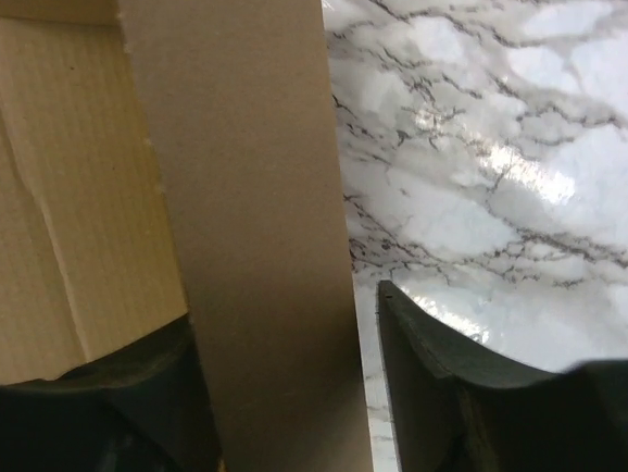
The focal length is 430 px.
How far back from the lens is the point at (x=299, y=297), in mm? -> about 101 mm
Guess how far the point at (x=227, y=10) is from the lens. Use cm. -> about 8.1 cm
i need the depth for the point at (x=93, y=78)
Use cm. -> about 15.4 cm
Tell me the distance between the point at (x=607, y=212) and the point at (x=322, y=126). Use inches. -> about 5.1 in
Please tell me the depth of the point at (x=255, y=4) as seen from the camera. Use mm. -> about 83 mm
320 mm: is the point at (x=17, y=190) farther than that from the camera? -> no
